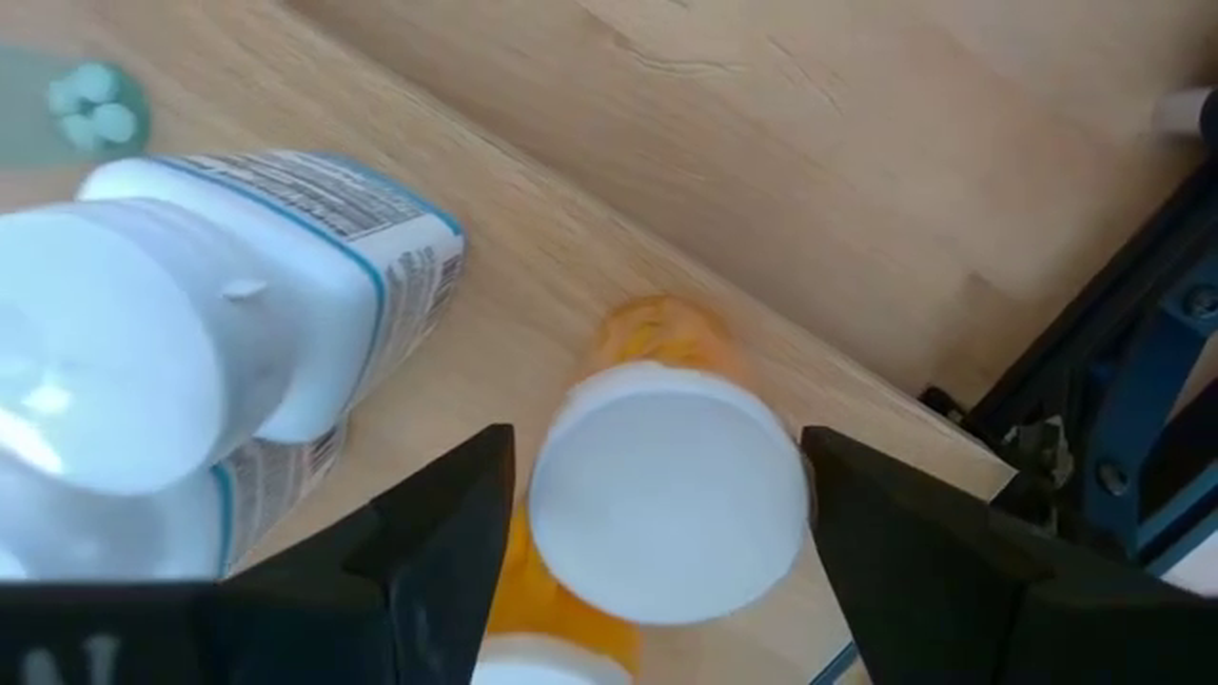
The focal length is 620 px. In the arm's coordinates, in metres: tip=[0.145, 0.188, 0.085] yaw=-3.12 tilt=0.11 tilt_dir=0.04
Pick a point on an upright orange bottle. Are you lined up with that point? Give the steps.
Upright orange bottle: pixel (663, 491)
Spot straight below the gripper: (670, 447)
Gap right in the image ~ -0.001 m
Gap up in the image ~ -0.001 m
Image right, in the arm's axes = (cos(yaw), sin(yaw)) = (cos(-3.12), sin(-3.12)) = (-1.000, -0.022)
Image up, in the arm's axes = (-sin(yaw), cos(yaw)) = (0.022, -1.000)
Move = gap right * image right + gap up * image up = -0.001 * (-1.000, -0.022) + (-0.001) * (0.022, -1.000) = (0.001, 0.001) m
New position = tip + move = (0.145, 0.188) + (0.001, 0.001) = (0.146, 0.189) m
Length of the move = sqrt(0.001**2 + 0.001**2) = 0.001 m
Lined up (within 0.02 m)? 0.001 < 0.02, so yes
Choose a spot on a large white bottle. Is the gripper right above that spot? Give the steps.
Large white bottle: pixel (210, 343)
Spot straight below the gripper: (670, 447)
Gap right in the image ~ -0.059 m
Gap up in the image ~ 0.028 m
Image right, in the arm's axes = (cos(yaw), sin(yaw)) = (cos(-3.12), sin(-3.12)) = (-1.000, -0.022)
Image up, in the arm's axes = (-sin(yaw), cos(yaw)) = (0.022, -1.000)
Move = gap right * image right + gap up * image up = -0.059 * (-1.000, -0.022) + 0.028 * (0.022, -1.000) = (0.060, -0.027) m
New position = tip + move = (0.145, 0.188) + (0.060, -0.027) = (0.205, 0.161) m
Length of the move = sqrt(0.060**2 + (-0.027)**2) = 0.066 m
Lined up (within 0.02 m)? 0.066 >= 0.02, so no
